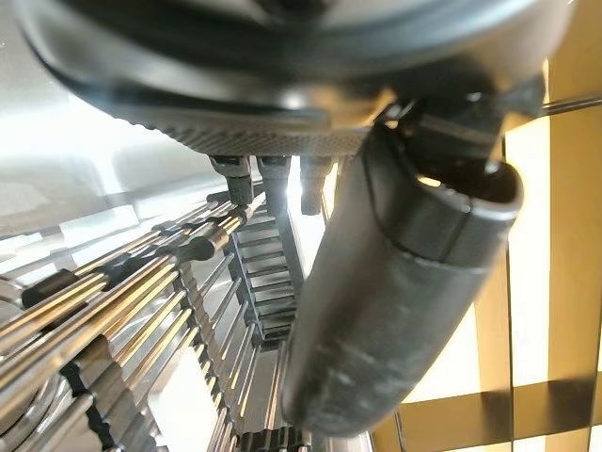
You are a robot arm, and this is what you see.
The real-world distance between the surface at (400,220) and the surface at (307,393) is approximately 0.05 m.
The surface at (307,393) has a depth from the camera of 0.07 m.
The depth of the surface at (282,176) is 0.15 m.
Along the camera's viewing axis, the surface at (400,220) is 0.05 m out.
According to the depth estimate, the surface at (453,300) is 0.05 m from the camera.
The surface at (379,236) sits 0.05 m from the camera.
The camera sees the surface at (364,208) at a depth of 0.05 m.
